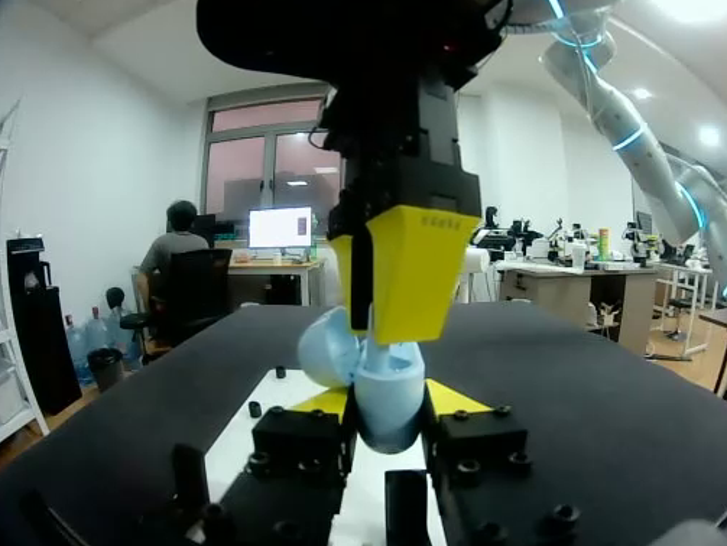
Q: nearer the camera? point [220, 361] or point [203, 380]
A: point [203, 380]
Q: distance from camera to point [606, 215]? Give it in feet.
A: 8.3
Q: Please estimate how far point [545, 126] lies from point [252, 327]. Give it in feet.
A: 10.4
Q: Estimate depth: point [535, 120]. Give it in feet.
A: 7.9
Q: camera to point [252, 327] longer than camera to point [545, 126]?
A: No.
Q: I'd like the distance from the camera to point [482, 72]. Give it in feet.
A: 7.3
